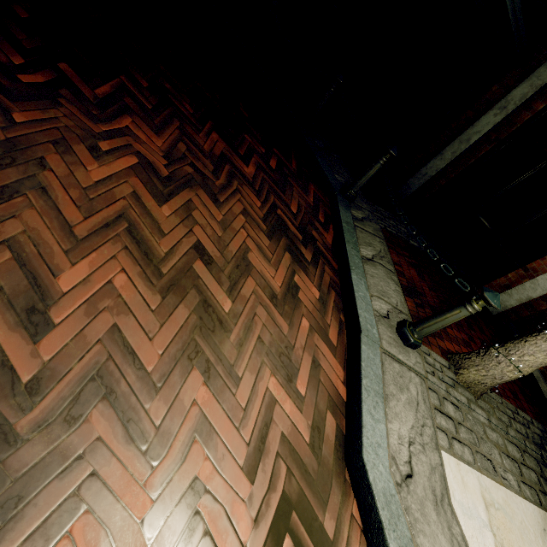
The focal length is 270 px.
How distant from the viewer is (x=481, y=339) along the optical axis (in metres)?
4.23

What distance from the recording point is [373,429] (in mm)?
1922

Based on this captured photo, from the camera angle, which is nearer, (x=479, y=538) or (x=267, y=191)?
(x=479, y=538)

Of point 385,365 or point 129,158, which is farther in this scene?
point 385,365

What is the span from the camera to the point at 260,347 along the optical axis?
197 centimetres

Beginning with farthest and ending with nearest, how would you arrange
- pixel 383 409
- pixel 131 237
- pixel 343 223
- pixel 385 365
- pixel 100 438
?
pixel 343 223, pixel 385 365, pixel 383 409, pixel 131 237, pixel 100 438

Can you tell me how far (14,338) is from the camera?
123 centimetres

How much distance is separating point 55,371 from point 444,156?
703cm

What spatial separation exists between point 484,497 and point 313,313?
200cm

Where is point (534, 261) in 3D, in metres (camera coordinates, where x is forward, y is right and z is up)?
(4.98, 4.75, 0.21)

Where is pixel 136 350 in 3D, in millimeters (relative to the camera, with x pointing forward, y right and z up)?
(1489, -747, -421)

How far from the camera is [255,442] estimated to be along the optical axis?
1585mm

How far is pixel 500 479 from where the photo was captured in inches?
97.7

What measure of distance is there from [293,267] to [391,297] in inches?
52.2

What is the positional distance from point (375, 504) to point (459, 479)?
1.05 metres

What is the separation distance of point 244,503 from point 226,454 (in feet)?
0.79

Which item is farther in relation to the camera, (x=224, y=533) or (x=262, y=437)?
(x=262, y=437)

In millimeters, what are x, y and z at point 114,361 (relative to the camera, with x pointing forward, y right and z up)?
(1407, -820, -451)

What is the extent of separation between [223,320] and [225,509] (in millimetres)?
1012

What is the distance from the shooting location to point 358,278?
2971mm

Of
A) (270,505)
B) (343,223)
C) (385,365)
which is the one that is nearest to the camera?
(270,505)

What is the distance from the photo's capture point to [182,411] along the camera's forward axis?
1.46m

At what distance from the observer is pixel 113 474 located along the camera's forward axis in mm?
1172
